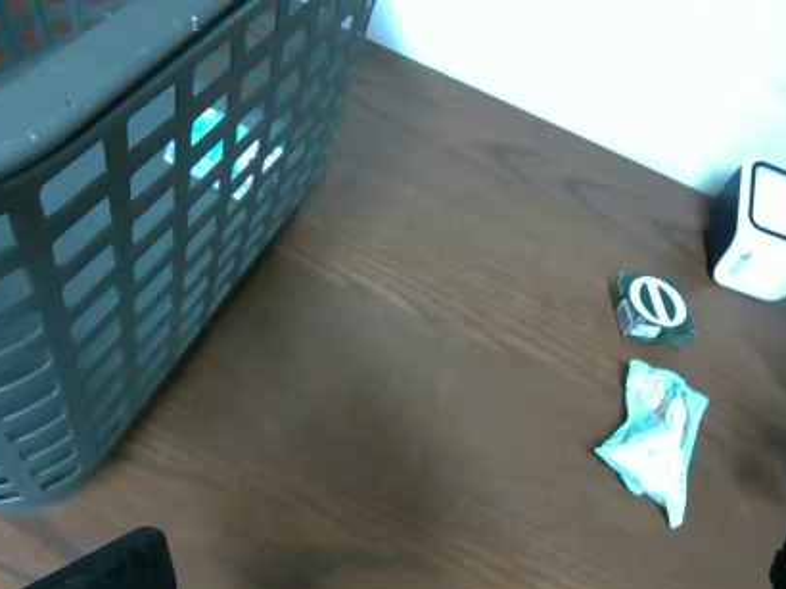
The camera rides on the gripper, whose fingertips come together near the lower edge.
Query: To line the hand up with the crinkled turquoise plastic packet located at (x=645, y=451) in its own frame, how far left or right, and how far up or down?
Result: Move 12.5 centimeters to the right and 19.0 centimeters down.
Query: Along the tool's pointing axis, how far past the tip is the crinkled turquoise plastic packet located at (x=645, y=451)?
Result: I'd say 29.5 centimeters.
